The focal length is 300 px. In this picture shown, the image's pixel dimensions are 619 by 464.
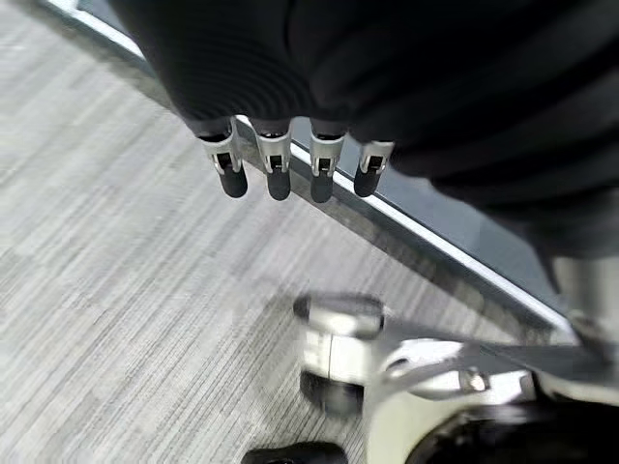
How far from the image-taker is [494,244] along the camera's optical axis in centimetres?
55.8

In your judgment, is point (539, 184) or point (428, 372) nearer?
point (539, 184)

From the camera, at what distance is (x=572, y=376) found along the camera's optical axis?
0.130 m

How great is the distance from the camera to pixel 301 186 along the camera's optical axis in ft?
2.315

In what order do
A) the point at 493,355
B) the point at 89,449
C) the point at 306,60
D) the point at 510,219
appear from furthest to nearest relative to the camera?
the point at 89,449, the point at 493,355, the point at 510,219, the point at 306,60

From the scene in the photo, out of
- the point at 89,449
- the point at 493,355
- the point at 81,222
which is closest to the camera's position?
the point at 493,355

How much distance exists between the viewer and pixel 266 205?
0.691 metres

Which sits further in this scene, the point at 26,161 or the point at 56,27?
the point at 56,27

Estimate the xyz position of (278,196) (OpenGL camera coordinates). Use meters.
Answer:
(-0.025, 0.035, -0.196)

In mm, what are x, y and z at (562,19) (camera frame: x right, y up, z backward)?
(48, 44, -57)

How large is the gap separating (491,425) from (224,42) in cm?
17.6

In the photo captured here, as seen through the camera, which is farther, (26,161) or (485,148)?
(26,161)

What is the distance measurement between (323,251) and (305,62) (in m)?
0.608

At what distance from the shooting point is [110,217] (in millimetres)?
652

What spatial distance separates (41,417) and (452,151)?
778 mm

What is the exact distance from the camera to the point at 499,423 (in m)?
0.136

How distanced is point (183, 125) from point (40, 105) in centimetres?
34.1

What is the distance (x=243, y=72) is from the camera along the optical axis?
0.077 metres

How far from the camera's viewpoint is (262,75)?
0.252 feet

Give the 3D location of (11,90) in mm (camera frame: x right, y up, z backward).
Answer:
(-741, 388, -720)

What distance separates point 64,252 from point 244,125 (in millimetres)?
456

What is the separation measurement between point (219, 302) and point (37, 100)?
0.670 metres

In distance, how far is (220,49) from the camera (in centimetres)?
7.0
